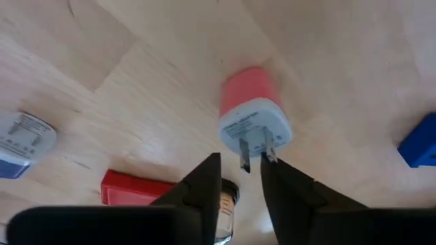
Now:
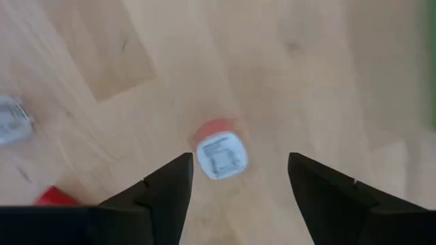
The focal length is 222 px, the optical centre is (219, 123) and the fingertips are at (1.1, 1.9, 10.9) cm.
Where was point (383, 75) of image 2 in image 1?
out of view
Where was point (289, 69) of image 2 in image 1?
out of view
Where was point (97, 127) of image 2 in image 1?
[109, 115]
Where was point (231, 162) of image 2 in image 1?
[267, 140]
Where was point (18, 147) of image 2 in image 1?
[61, 148]
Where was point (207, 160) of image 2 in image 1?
[234, 141]
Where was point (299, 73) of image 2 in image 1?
out of view
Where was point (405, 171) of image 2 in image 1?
out of view
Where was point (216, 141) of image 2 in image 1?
[241, 119]
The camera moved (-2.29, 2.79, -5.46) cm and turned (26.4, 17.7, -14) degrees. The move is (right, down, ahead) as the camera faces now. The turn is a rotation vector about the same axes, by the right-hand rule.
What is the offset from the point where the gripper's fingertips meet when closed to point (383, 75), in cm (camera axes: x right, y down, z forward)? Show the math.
Match in image 1: out of view, so can't triangulate
Depth by eye: about 17.5 cm
Right of the camera: about 13.1 cm
Down from the camera: about -3.9 cm
Offset = (right, down, depth) - fingertips = (13.1, -3.9, 17.5) - (1.1, 1.9, 10.9) = (12.0, -5.8, 6.6) cm
Between the fingers? no
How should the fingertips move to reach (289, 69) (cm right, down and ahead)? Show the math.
Match in image 1: out of view, so can't triangulate
Depth by eye: about 16.4 cm
Right of the camera = (x - centre x) * depth / focal length = (289 - 219) * 16.4 / 222 = 5.2 cm
Down from the camera = (y - centre y) * depth / focal length = (69 - 123) * 16.4 / 222 = -4.0 cm
Offset = (right, down, depth) - fingertips = (5.2, -4.0, 16.4) - (1.1, 1.9, 10.9) = (4.1, -5.9, 5.5) cm
Between the fingers? no
